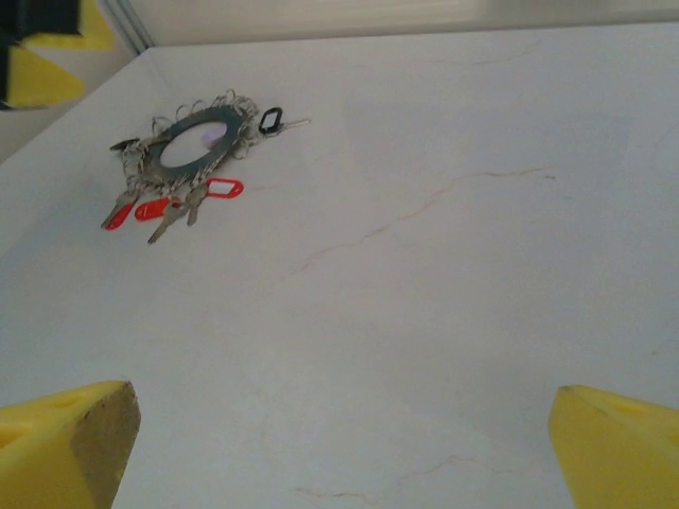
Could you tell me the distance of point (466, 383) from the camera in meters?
0.229

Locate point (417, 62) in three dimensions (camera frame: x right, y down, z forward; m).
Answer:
(0.089, -0.214, 0.460)

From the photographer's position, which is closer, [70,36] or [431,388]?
[431,388]

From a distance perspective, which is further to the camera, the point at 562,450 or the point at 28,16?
the point at 28,16

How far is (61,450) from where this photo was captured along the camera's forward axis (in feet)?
0.232

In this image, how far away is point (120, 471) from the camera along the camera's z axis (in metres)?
0.089

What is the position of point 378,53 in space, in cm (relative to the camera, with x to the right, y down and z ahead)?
(4.9, -24.1, 49.7)

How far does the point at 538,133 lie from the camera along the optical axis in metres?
0.338

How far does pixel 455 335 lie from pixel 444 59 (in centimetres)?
33.0

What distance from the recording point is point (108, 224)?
1.373 feet

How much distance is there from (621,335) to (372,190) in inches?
7.91

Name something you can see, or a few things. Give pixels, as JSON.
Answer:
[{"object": "keyring", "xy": [175, 152]}]

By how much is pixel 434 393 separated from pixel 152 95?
0.575m

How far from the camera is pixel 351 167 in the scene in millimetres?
375

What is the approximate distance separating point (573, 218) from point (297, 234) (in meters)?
0.200

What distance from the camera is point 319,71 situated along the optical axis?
507mm

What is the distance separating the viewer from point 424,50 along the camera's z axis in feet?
1.545

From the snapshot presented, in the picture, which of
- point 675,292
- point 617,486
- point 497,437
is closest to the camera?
point 617,486
